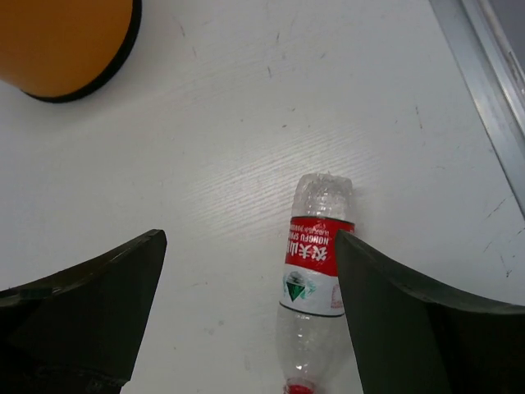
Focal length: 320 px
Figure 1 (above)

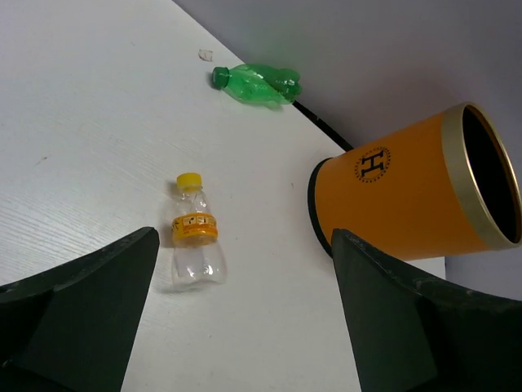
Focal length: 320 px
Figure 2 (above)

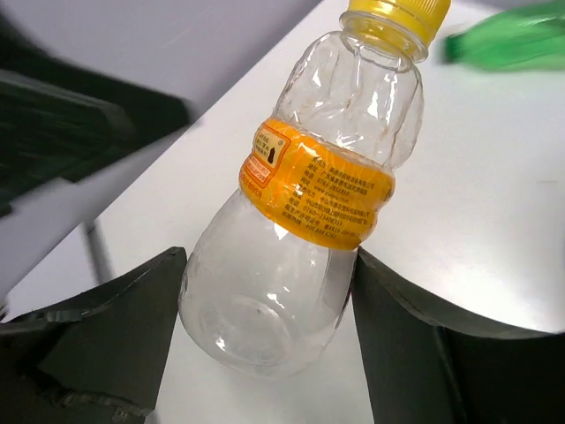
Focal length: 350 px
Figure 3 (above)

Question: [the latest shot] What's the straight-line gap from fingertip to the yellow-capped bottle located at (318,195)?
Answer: 5.1 centimetres

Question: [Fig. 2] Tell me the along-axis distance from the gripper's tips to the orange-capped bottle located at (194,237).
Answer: 12.3 centimetres

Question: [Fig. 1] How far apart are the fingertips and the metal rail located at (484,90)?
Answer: 32.8 centimetres

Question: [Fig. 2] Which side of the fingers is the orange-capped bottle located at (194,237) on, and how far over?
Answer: left: 6.7 centimetres

